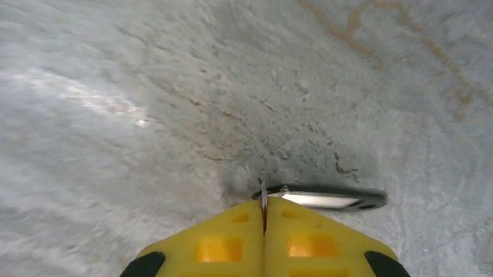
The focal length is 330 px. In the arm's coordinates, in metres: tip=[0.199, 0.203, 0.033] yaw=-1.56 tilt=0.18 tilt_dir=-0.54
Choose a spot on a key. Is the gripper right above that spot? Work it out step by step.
Key: at (321, 197)
Where the gripper would land: (258, 177)
Error right in the image ≈ 0.022 m
Error up in the image ≈ -0.008 m
Image right, in the arm's axes = (cos(yaw), sin(yaw)) = (cos(-1.56), sin(-1.56)) = (0.011, -1.000)
Image up, in the arm's axes = (-sin(yaw), cos(yaw)) = (1.000, 0.011)
Move = error right · image right + error up · image up = 0.022 · (0.011, -1.000) + (-0.008) · (1.000, 0.011) = (-0.008, -0.022) m
New position = tip + move = (0.199, 0.203) + (-0.008, -0.022) = (0.191, 0.181) m
Distance to move = √((-0.008)² + (-0.022)²) = 0.023 m
Lined up (within 0.02 m)? 0.023 ≥ 0.02, so no
